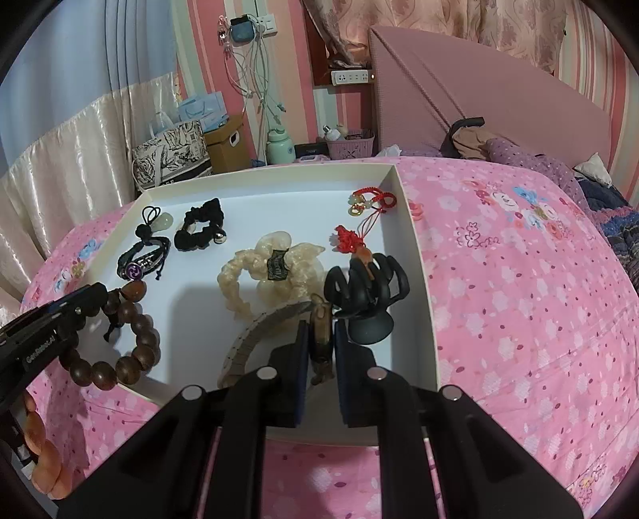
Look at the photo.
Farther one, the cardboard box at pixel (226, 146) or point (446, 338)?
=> the cardboard box at pixel (226, 146)
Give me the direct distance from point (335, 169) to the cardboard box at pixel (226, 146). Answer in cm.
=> roughly 68.7 centimeters
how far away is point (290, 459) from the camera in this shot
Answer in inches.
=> roughly 4.1 inches
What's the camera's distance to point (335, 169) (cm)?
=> roughly 24.2 centimeters
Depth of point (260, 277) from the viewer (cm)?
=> roughly 18.0 centimeters
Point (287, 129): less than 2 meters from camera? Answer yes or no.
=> yes
